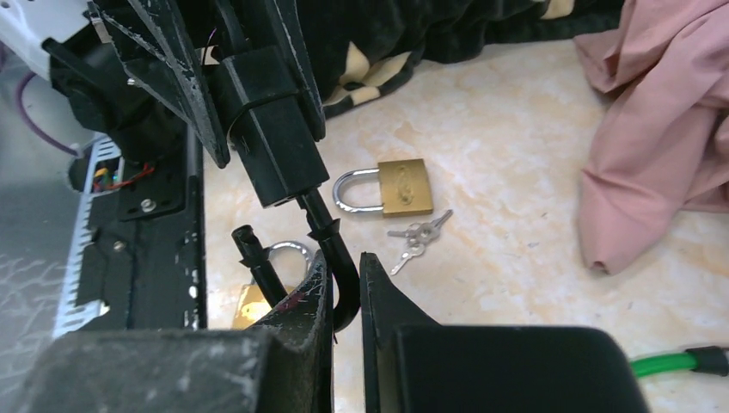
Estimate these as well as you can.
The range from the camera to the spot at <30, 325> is 33.3 cm.
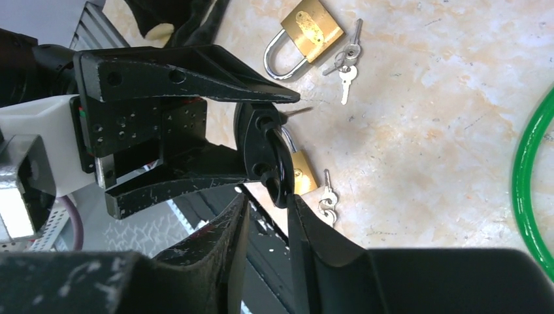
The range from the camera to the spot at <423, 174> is 28.8 cm.
